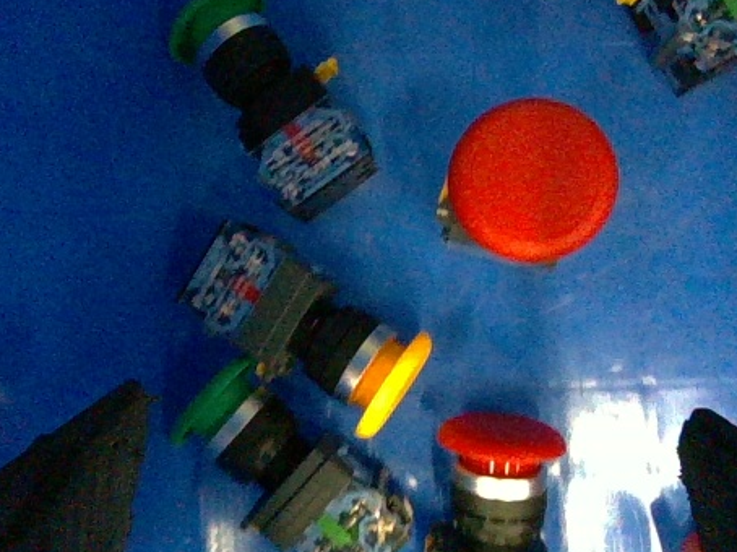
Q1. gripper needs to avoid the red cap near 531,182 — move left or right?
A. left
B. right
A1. A. left

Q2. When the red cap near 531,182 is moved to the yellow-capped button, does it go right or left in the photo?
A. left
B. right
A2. A. left

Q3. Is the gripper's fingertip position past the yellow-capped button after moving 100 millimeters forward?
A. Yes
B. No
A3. A. Yes

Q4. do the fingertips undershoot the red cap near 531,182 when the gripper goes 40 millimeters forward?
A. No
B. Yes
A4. B. Yes

